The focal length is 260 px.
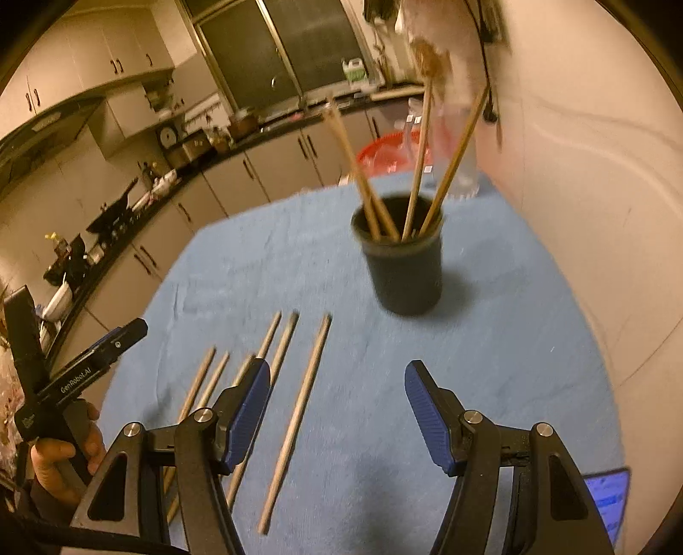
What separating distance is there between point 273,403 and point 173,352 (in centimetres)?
20.4

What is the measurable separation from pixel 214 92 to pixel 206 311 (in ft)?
6.613

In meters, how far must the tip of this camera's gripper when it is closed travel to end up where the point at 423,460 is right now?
0.115

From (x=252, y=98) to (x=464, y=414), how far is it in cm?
225.0

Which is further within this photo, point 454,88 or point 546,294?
point 454,88

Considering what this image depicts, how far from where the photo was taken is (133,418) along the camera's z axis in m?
0.263

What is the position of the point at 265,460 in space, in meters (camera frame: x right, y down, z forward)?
(-0.064, 0.149, 0.196)

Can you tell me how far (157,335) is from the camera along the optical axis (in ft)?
1.221

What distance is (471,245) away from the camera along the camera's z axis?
29.7 centimetres

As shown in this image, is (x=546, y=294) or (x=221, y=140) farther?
(x=221, y=140)

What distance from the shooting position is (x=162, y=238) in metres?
1.107

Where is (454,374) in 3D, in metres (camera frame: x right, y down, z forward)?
(0.102, 0.069, 0.203)

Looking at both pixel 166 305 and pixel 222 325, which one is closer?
pixel 222 325

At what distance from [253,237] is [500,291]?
42.8 cm

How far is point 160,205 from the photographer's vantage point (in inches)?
42.82

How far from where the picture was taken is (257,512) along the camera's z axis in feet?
0.526

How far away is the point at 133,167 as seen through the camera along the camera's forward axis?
130.5cm

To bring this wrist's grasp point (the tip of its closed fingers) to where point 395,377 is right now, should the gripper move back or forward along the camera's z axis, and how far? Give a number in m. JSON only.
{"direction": "forward", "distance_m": 0.091}

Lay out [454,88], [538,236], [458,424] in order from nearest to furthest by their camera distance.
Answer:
[458,424] → [538,236] → [454,88]

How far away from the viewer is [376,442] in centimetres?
18.5

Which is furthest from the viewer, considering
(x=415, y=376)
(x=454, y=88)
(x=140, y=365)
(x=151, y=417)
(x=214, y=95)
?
(x=214, y=95)

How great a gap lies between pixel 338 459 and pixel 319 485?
0.028 metres

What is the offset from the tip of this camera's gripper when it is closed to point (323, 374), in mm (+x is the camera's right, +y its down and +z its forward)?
(-14, 40, 114)

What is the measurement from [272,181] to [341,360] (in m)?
1.478

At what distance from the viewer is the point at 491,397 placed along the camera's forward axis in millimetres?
176

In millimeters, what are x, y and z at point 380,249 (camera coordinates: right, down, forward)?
(34, -35, 199)

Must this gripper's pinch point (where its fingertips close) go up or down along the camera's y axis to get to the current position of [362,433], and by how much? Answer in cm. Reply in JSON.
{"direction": "down", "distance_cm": 7.8}
